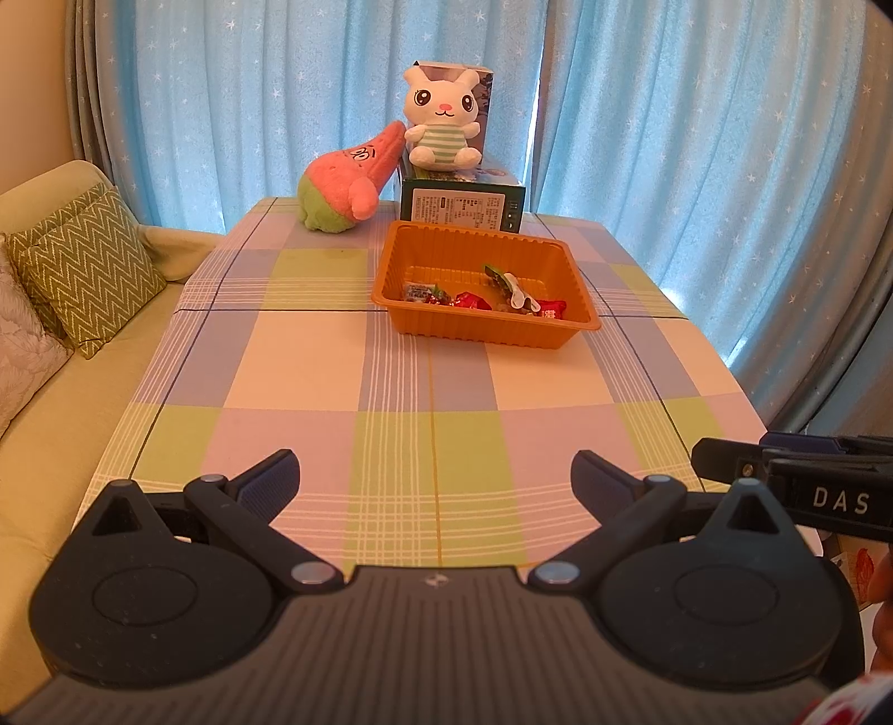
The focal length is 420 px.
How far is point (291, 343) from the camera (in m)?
0.496
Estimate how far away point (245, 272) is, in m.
0.605
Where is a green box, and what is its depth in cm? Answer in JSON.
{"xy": [461, 210], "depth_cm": 66.7}
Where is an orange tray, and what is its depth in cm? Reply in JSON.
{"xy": [574, 320], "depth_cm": 52.7}
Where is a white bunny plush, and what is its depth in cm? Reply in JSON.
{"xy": [444, 125], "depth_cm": 60.6}
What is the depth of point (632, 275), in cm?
73.1
